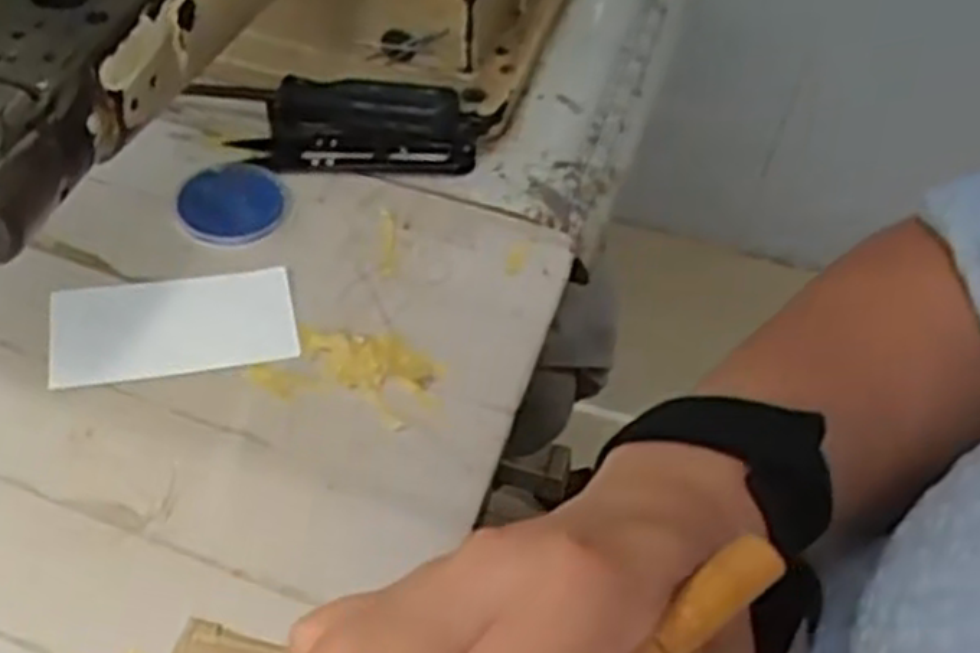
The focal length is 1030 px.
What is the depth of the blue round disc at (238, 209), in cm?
46.7
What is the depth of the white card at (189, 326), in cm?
43.1
